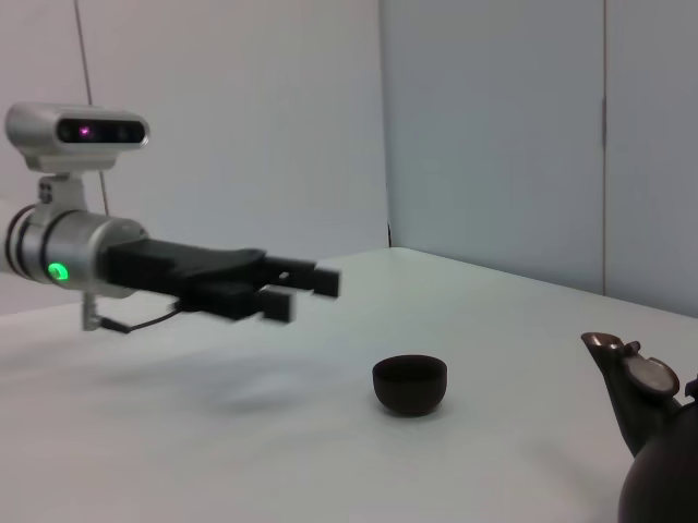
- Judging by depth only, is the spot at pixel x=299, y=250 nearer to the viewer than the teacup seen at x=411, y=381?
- No.
